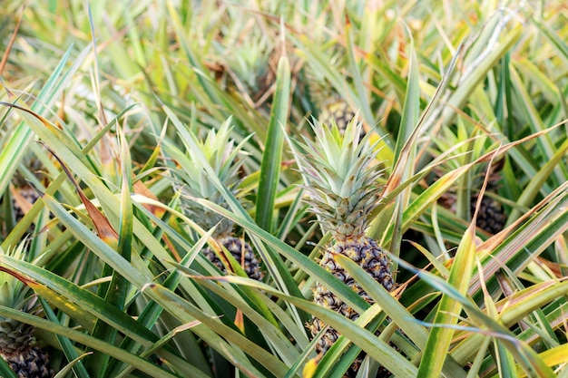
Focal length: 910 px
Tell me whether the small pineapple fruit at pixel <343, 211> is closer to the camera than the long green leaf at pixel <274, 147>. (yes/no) yes
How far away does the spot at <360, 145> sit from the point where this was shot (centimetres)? I'd estimate 110.4 cm.
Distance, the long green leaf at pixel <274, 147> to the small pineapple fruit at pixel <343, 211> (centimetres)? They're about 29.0 cm apart.
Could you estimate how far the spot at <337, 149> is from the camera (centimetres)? Close to 111.0 cm.
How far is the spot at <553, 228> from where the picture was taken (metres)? 1.148 m from the camera.
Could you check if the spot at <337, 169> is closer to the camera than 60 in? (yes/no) yes
